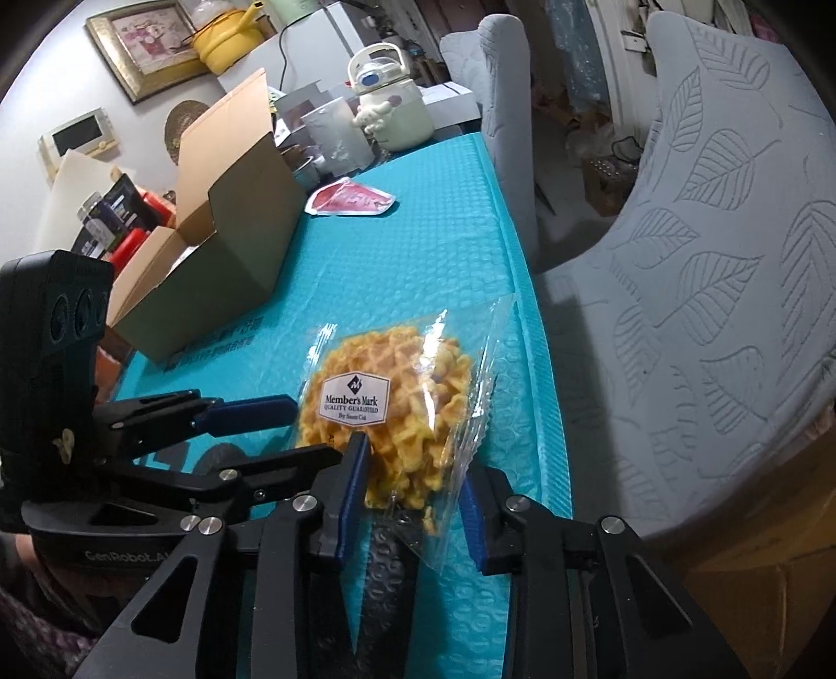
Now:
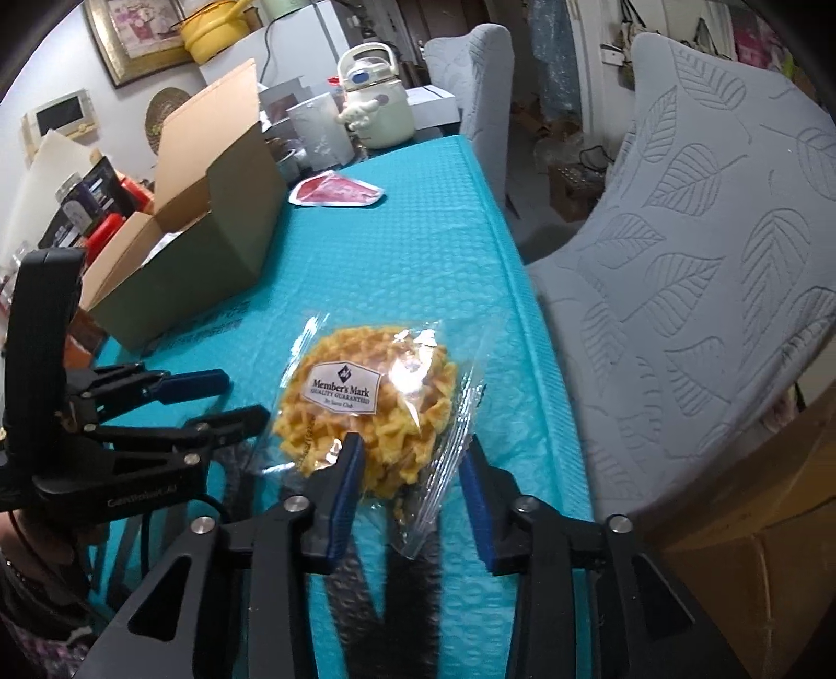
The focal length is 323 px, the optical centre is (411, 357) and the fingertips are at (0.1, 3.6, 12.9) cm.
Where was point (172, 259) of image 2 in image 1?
[188, 274]
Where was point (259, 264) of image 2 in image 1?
[273, 277]
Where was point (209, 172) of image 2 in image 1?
[212, 189]
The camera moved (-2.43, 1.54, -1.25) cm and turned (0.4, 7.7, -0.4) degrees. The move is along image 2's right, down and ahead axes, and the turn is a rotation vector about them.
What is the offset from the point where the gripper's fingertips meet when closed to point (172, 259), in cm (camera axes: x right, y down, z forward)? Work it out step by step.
Same point in image 1: (188, 274)
Lens distortion: too large to triangulate
Estimated depth ≈ 22.3 cm
Right of the camera ≈ -21.6 cm
Down from the camera ≈ -8.8 cm
Offset = (right, down, depth) − fingertips = (-21.6, -8.8, 22.3) − (0.1, 3.6, 12.9) = (-21.7, -12.4, 9.4) cm
Is that point where the fingertips would close? no
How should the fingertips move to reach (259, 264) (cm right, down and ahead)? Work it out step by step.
Same point in image 1: (273, 277)
Lens distortion: too large to triangulate
Estimated depth ≈ 28.7 cm
Right of the camera ≈ -15.1 cm
Down from the camera ≈ -9.3 cm
Offset = (right, down, depth) − fingertips = (-15.1, -9.3, 28.7) − (0.1, 3.6, 12.9) = (-15.2, -12.9, 15.8) cm
Is that point where the fingertips would close? no
